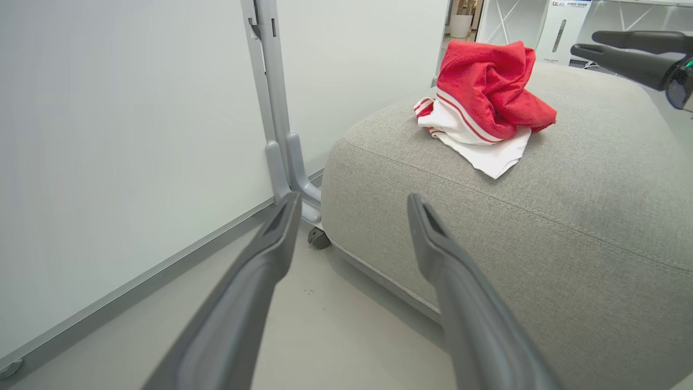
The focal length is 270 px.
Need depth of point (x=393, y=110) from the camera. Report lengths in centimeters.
Roughly 48.9 cm.
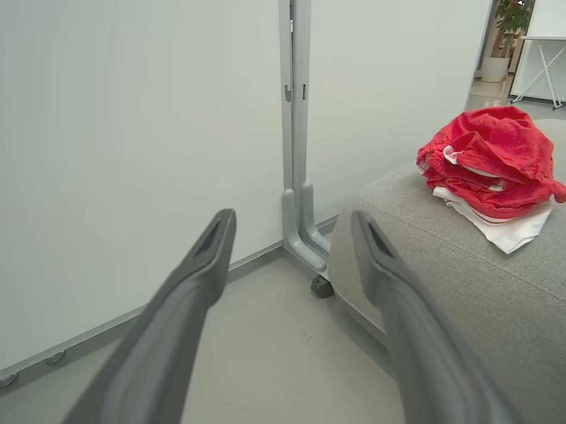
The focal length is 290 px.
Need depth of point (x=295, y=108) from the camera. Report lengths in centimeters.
Roughly 66.4 cm.
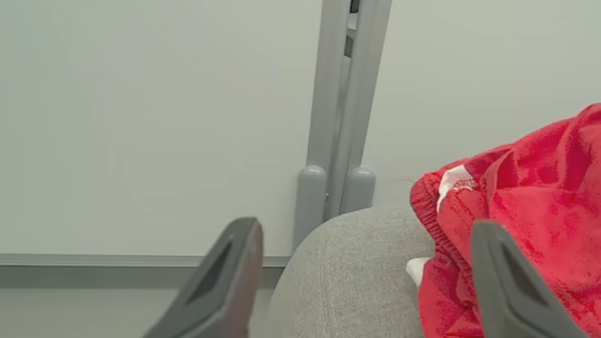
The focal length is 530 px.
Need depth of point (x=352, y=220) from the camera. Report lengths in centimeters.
Roughly 42.4 cm.
